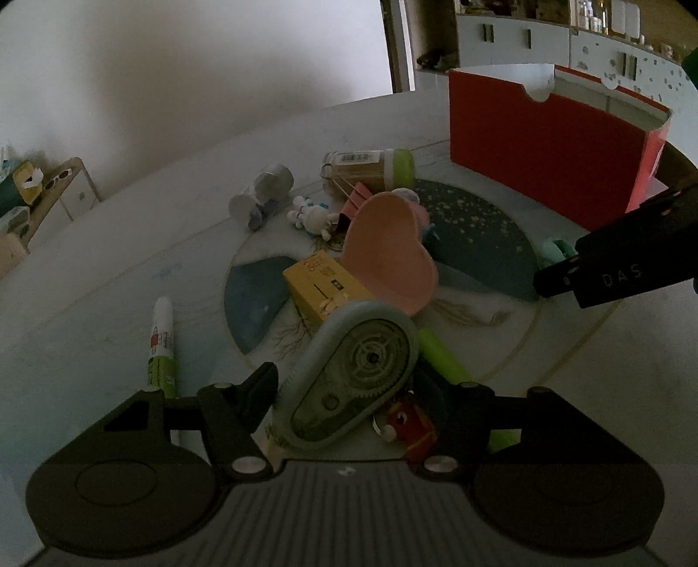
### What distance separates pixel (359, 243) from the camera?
20.5 cm.

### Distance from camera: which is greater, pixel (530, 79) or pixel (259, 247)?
Pixel (530, 79).

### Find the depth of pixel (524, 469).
5.2 cm.

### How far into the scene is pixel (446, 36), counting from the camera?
219.9 cm.

